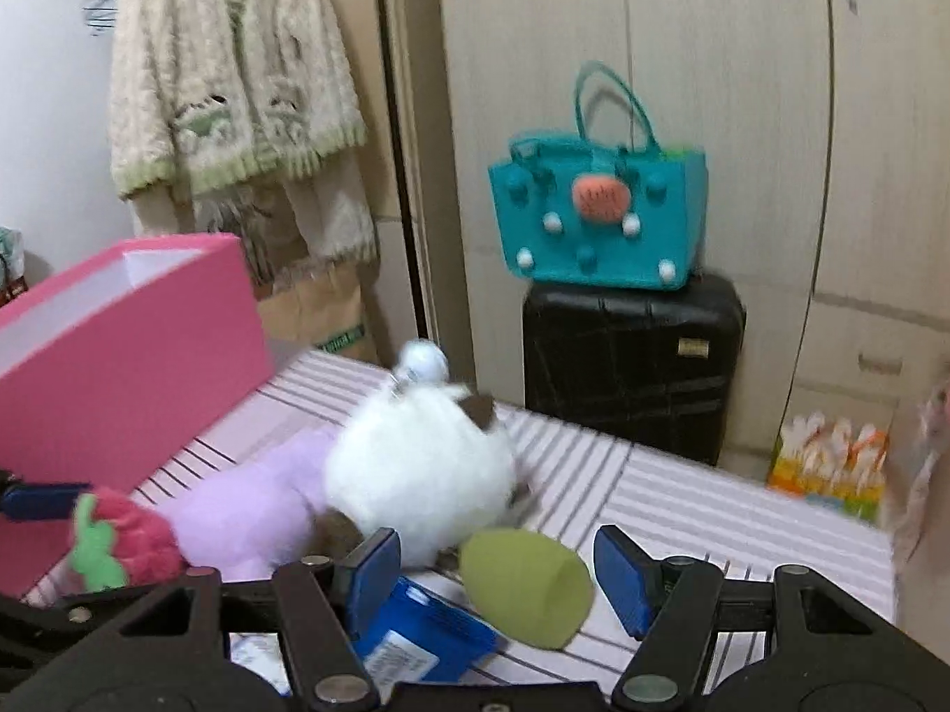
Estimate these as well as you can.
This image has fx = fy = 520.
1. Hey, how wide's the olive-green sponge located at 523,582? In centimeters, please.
Roughly 5.4 centimeters
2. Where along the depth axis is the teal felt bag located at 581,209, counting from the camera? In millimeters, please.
Roughly 699 millimeters
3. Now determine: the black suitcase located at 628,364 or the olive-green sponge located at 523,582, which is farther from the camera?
The black suitcase
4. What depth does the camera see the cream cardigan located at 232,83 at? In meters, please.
Roughly 0.759 meters
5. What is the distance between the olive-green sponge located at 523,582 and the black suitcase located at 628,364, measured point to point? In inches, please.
Roughly 26.3 inches
